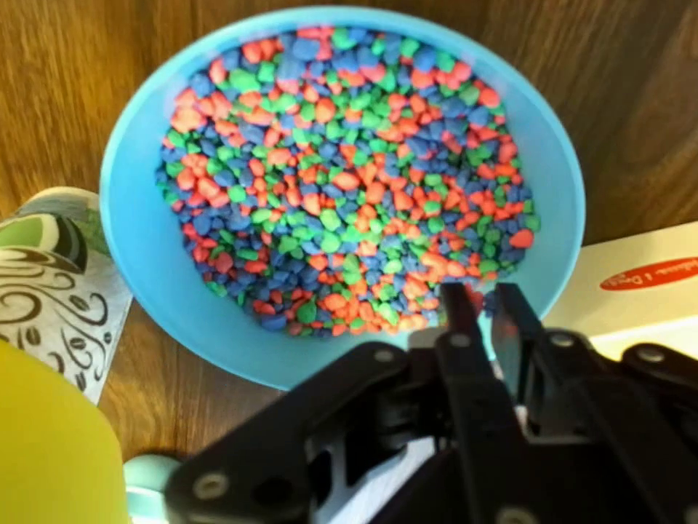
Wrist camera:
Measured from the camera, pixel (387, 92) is 18cm away.
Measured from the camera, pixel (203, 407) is 39cm away.
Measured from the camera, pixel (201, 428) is 40cm away.
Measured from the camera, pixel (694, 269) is 24cm away.
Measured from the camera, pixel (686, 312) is 23cm away.
